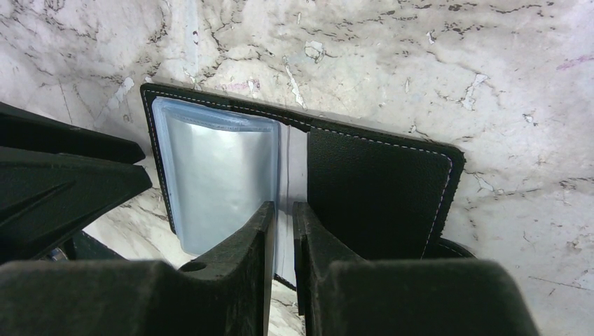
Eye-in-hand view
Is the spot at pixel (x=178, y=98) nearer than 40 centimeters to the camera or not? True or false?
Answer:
true
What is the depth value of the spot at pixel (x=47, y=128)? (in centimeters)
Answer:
16.1
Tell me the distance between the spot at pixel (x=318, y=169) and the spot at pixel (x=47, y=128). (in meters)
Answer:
0.147
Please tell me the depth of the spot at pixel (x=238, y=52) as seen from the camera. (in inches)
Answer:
5.3
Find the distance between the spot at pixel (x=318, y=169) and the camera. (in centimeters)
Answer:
13.4
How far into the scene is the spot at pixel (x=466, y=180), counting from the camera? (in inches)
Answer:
4.4
